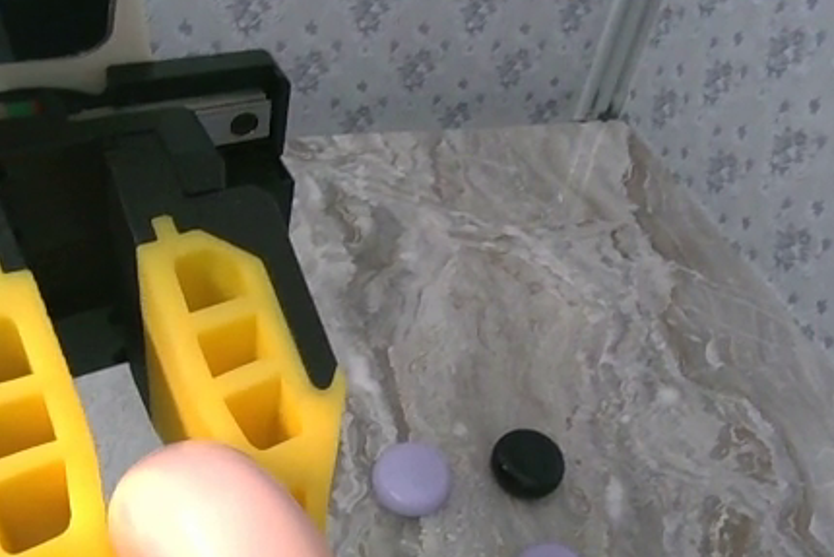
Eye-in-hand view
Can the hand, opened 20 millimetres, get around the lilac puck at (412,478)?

no

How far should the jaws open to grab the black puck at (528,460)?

49 millimetres

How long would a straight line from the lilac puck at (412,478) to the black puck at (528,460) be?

79 millimetres

